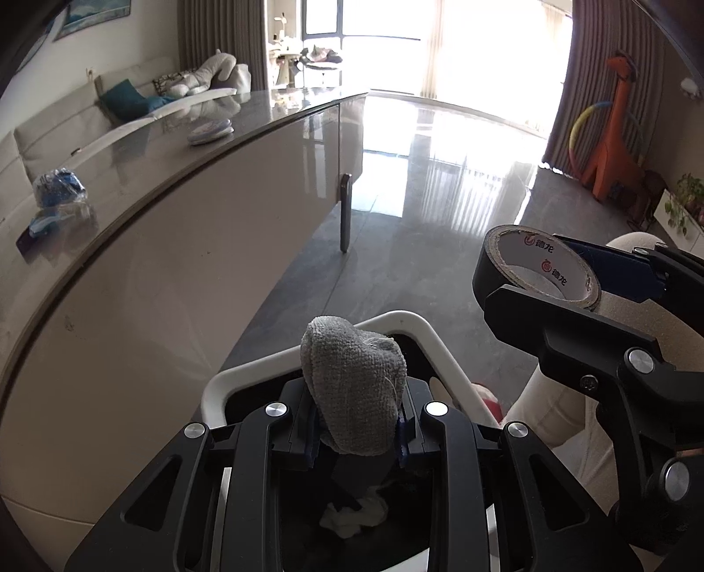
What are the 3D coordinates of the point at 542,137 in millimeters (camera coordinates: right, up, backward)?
(2659, 2205, -2612)

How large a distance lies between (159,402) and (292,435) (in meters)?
0.247

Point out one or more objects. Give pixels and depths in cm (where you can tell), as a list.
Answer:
- orange giraffe toy (616,128)
- white-rimmed trash bin (413,325): 23.2 cm
- balled grey cloth (352,387): 7.6 cm

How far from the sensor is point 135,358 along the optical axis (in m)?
0.179

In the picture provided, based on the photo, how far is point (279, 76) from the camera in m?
2.757

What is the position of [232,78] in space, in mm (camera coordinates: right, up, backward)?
(-915, 1634, -1406)

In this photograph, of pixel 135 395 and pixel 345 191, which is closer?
pixel 135 395

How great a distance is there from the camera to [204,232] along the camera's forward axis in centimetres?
23.5

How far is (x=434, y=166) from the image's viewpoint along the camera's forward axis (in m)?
1.249

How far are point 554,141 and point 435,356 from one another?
219.9cm

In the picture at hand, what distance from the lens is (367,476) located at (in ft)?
1.090

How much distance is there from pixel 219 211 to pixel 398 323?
21.1 centimetres

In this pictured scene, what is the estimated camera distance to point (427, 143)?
1585mm

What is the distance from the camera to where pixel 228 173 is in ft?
0.782

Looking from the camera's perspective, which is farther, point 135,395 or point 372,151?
point 372,151

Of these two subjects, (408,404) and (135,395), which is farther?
(135,395)

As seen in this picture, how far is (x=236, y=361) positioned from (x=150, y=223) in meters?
0.403

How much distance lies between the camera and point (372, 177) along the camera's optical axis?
1094 millimetres
